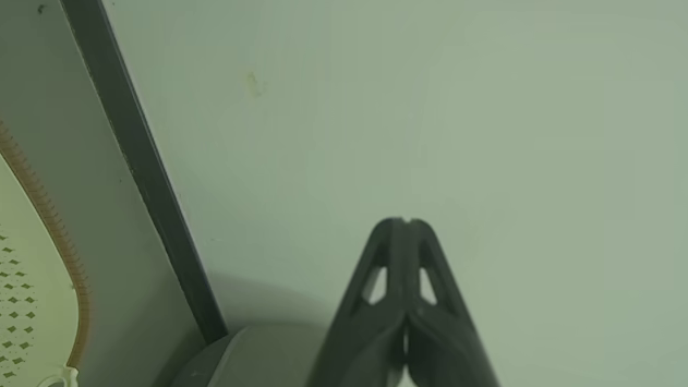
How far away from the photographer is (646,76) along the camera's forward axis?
15.80 inches

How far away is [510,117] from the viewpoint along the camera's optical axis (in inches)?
17.71

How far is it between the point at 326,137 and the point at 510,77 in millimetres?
179

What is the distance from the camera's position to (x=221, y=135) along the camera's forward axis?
21.71 inches

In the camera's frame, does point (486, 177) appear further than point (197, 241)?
No

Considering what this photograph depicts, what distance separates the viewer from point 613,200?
1.483 ft

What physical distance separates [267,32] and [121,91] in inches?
6.76

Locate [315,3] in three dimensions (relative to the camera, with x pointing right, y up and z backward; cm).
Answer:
(-2.3, 16.1, -46.2)

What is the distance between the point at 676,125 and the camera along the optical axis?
16.07 inches

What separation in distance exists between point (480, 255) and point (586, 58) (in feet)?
0.686

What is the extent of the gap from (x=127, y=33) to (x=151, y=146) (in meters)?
0.115

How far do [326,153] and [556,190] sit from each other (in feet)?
0.717

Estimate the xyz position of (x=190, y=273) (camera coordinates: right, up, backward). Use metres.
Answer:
(-0.181, -0.095, -0.648)

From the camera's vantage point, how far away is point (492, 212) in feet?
1.619

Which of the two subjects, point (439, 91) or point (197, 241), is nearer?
point (439, 91)

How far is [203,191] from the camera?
59.1 cm

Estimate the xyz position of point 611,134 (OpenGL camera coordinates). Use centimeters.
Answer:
(22.5, 5.0, -42.9)

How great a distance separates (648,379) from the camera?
523 mm

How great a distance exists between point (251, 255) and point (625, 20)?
17.31 inches

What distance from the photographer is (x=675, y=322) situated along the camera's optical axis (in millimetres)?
482

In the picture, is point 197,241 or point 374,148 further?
point 197,241
